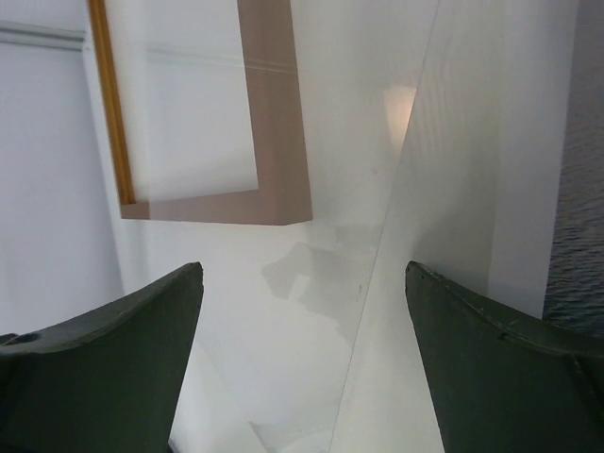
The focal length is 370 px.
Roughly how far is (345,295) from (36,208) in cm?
72.7

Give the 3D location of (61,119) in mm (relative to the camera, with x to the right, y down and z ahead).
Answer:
(-471, -211, 703)

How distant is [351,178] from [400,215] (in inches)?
1.24

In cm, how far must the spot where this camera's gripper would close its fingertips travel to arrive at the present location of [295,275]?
7.1

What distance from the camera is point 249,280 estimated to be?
0.270 metres

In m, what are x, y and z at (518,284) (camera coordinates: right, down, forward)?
(0.067, 0.018, 0.115)

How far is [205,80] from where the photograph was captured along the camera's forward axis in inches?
10.94

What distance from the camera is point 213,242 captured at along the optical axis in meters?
0.312

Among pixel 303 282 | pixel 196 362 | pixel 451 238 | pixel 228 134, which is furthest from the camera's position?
pixel 196 362

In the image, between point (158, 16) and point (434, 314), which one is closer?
point (434, 314)

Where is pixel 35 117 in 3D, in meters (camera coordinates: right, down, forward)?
(-0.504, -0.207, 0.678)

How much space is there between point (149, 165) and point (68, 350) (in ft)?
1.347

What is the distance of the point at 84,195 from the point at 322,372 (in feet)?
2.298

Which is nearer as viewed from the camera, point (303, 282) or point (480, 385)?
point (480, 385)

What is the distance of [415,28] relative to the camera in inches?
5.16

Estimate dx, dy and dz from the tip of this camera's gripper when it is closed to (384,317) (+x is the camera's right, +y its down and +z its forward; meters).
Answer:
(0.037, 0.023, 0.017)

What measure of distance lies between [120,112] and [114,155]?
60 mm

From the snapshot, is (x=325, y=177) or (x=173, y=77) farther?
(x=173, y=77)

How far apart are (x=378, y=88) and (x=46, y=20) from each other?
75.4 centimetres

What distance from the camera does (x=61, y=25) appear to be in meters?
0.661

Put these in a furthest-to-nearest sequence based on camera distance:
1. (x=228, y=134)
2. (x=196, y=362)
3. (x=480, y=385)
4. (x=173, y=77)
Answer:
(x=196, y=362) → (x=173, y=77) → (x=228, y=134) → (x=480, y=385)

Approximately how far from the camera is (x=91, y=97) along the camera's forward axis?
697mm

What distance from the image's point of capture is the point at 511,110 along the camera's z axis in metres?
0.109

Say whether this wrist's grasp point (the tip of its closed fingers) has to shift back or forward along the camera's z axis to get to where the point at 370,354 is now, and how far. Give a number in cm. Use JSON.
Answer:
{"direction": "forward", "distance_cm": 2.8}

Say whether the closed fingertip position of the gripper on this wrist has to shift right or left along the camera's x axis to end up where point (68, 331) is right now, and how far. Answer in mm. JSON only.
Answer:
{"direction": "left", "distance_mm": 50}

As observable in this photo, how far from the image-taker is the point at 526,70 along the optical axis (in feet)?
0.342

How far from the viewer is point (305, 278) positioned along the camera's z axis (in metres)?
0.212
